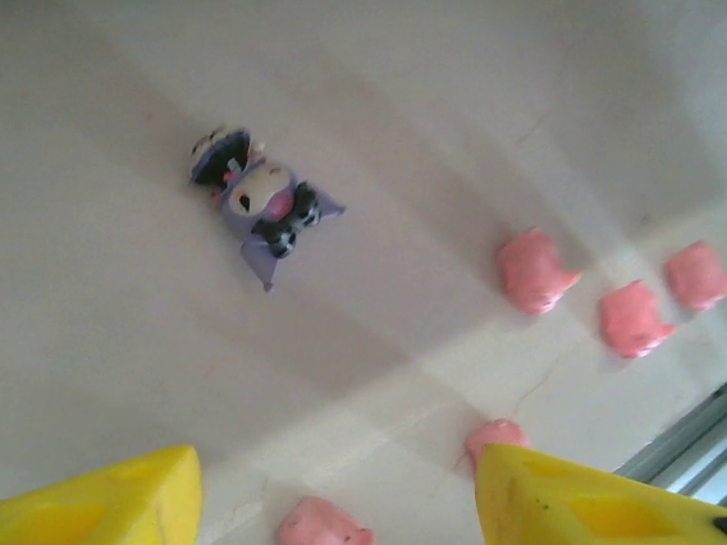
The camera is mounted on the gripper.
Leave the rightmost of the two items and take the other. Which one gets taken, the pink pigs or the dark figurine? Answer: The dark figurine
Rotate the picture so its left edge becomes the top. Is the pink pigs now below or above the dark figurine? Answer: Below
